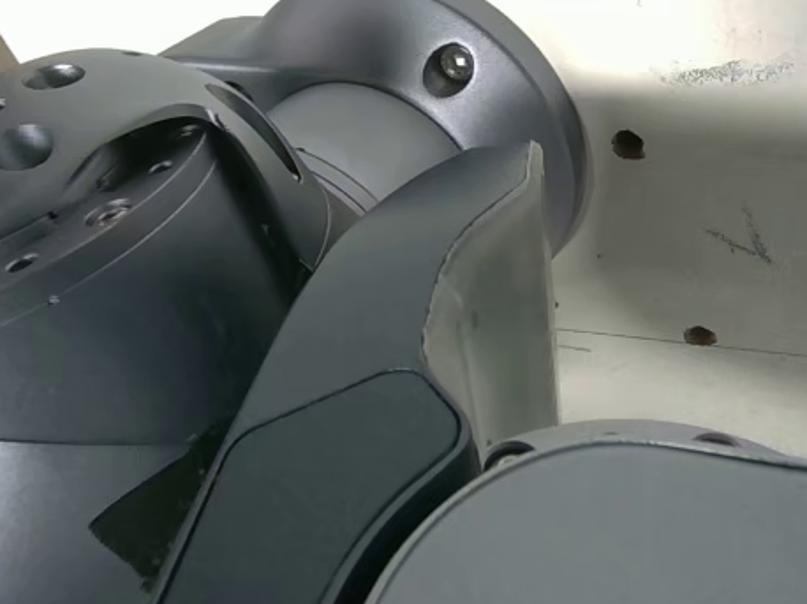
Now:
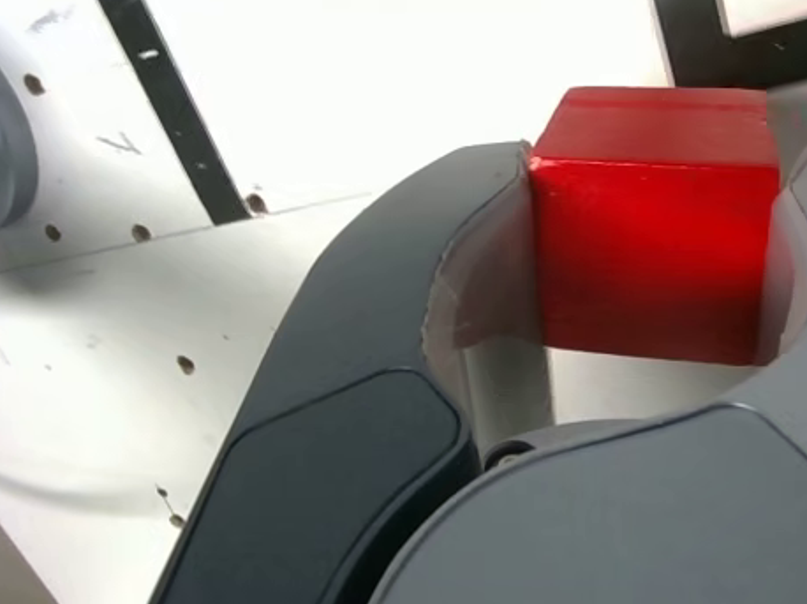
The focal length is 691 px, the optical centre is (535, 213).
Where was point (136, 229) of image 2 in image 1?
[695, 331]
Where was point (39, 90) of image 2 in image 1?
[635, 154]
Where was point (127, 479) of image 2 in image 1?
hidden
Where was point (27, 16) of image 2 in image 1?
[678, 61]
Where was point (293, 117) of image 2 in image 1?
out of view
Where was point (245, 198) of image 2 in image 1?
out of view
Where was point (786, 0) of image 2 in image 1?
out of view
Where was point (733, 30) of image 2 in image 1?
out of view
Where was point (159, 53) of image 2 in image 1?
out of view
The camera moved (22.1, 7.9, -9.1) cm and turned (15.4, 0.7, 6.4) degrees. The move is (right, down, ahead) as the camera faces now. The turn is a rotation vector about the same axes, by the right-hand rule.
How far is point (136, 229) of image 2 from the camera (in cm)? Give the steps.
Same point in image 1: (695, 331)
Lens distortion: small
Corrected for the turn = (695, 331) rotated by (-15.4, -0.7, -6.4) degrees = (723, 515)
Parallax in x = 723 - 136 = 587 px
Pixels from centre = 723 - 535 = 188 px
Depth = (focal length * move right - pixels from centre * move ahead) / parallax = (691 * 22.1 - 188 * (-9.1)) / 587 = (15271.1 - (-1710.8)) / 587 = 16981.9 / 587 = 28.9 cm
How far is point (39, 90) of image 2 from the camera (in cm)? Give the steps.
Same point in image 1: (635, 154)
Lens distortion: small
Corrected for the turn = (635, 154) rotated by (-15.4, -0.7, -6.4) degrees = (631, 330)
Parallax in x = 631 - 39 = 592 px
Pixels from centre = 631 - 535 = 96 px
Depth = (focal length * move right - pixels from centre * move ahead) / parallax = (691 * 22.1 - 96 * (-9.1)) / 592 = (15271.1 - (-873.6)) / 592 = 16144.7 / 592 = 27.3 cm
